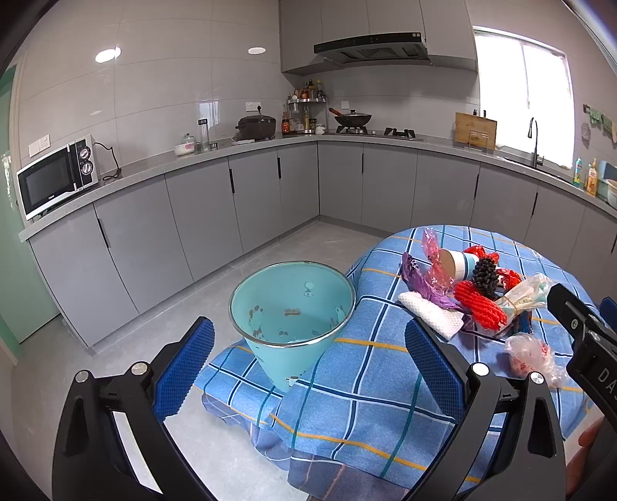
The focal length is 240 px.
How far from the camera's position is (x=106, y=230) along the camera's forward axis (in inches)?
31.04

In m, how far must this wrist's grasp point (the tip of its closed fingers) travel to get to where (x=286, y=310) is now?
0.426

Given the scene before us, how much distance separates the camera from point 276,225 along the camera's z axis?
5.642 feet

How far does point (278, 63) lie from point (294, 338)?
7.938 ft

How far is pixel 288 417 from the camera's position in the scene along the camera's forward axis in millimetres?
301

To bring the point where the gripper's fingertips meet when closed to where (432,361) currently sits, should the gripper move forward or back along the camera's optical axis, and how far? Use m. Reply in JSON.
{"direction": "back", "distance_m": 0.052}

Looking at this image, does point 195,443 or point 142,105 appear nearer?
point 195,443

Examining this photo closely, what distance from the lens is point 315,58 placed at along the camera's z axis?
158.8cm

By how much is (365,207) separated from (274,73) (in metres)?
1.582

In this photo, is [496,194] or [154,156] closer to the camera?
[496,194]

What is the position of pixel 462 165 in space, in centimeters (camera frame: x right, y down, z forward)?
(95.7, -55.2, 118.3)

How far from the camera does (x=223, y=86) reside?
1487 mm

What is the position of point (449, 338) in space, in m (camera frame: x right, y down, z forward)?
(0.190, 0.114, 0.267)

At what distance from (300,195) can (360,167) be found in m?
0.516

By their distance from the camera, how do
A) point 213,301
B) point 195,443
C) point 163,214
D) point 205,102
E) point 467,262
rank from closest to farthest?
1. point 467,262
2. point 195,443
3. point 163,214
4. point 213,301
5. point 205,102

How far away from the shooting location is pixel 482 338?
27.0cm

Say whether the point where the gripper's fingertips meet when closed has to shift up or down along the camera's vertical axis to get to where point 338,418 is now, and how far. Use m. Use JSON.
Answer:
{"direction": "down", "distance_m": 0.187}

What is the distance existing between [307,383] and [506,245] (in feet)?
2.017

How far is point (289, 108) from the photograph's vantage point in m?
2.076

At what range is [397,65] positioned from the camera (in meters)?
1.505

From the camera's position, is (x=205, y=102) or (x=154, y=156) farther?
(x=205, y=102)

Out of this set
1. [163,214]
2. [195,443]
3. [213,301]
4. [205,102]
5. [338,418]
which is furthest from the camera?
[205,102]

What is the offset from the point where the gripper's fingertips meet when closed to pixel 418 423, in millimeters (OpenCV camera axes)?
(135, 173, 83)

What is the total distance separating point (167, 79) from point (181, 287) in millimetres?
1452

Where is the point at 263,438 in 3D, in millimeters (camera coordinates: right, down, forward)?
(-102, 416, 411)

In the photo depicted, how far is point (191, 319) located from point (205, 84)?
168.6 centimetres

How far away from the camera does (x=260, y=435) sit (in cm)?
41.5
